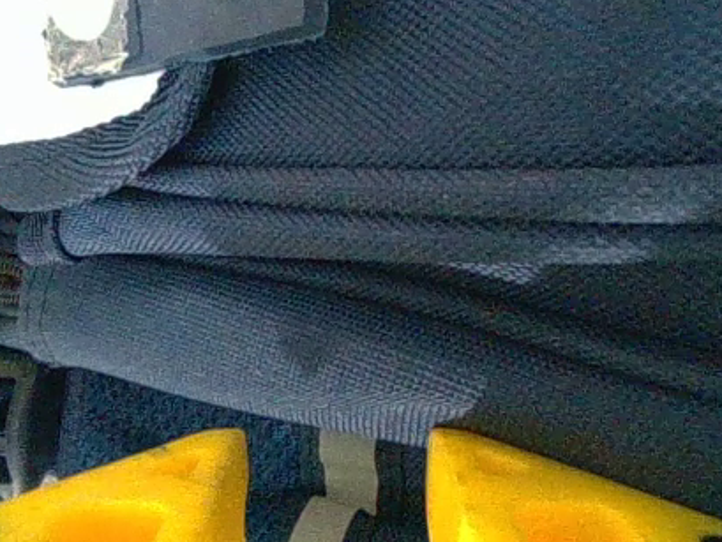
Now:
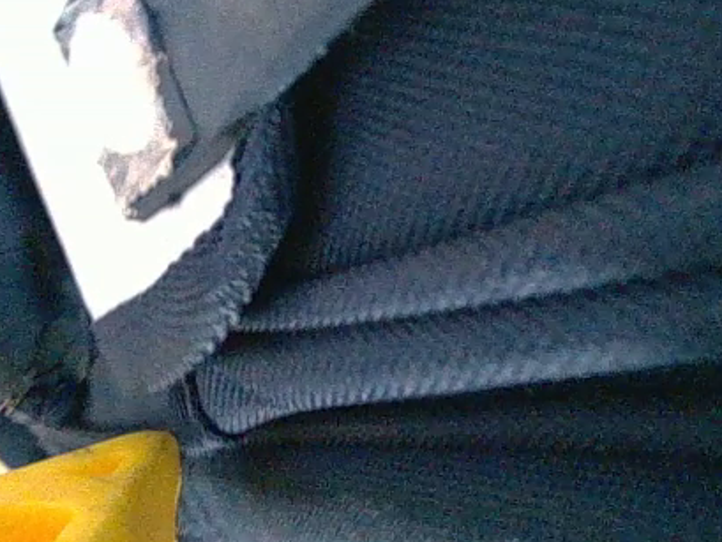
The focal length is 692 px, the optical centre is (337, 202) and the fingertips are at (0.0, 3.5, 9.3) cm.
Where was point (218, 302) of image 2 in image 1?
[125, 165]
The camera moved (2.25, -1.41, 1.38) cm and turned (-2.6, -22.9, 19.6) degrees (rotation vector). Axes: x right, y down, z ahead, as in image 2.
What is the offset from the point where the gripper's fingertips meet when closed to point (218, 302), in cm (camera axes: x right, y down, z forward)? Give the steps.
Match in image 1: (125, 165)
Lens distortion: small
With the camera's turn undone = (125, 165) rotated by (2.6, 22.9, -19.6) degrees = (397, 160)
Parallax in x = 397 - 218 = 179 px
Pixels from centre = 397 - 337 = 60 px
Depth = (focal length · move right - pixels from centre · move ahead) / parallax = (692 · 2.25 - 60 · 1.38) / 179 = (1557 - 82.8) / 179 = 1474.2 / 179 = 8.2 cm
Right of the camera = (x - centre x) · depth / focal length = (218 - 337) · 8.2 / 692 = -1.4 cm
Down from the camera = (y - centre y) · depth / focal length = (302 - 202) · 8.2 / 692 = 1.2 cm
Offset = (right, down, depth) - fingertips = (-1.4, 1.2, 8.2) - (0.0, 3.5, 9.3) = (-1.4, -2.3, -1.1) cm
Between the fingers? no
